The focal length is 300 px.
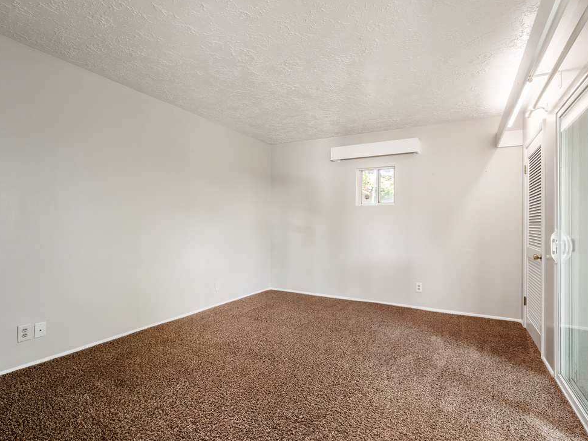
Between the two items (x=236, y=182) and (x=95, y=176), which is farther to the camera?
(x=236, y=182)

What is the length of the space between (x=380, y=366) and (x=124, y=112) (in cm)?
334

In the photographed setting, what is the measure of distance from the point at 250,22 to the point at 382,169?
9.42 feet

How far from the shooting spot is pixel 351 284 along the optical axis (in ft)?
14.7

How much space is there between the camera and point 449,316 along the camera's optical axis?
142 inches

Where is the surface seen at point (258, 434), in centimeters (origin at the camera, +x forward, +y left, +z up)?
(154, 18, -111)

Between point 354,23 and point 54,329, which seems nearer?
point 354,23

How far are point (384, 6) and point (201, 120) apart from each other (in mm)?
2693

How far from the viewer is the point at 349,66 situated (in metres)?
2.54

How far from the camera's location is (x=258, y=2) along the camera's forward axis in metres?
1.82

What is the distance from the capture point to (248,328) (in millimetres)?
3199

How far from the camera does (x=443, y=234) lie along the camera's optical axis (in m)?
3.82

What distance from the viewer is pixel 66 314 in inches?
103

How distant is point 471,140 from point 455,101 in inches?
29.6

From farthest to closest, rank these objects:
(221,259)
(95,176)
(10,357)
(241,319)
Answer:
1. (221,259)
2. (241,319)
3. (95,176)
4. (10,357)

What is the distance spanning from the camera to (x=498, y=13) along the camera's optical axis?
1.84 m

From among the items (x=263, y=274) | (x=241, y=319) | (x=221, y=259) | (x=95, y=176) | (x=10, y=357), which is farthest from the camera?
(x=263, y=274)

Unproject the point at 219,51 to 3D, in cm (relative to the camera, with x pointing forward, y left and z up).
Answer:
(237, 58, 133)

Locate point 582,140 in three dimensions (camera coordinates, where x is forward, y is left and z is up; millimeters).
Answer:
(1635, -1663, 463)

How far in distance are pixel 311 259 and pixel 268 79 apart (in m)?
2.83

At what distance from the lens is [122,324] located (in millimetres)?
3021

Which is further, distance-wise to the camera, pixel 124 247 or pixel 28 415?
pixel 124 247

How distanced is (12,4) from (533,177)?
4.29 metres
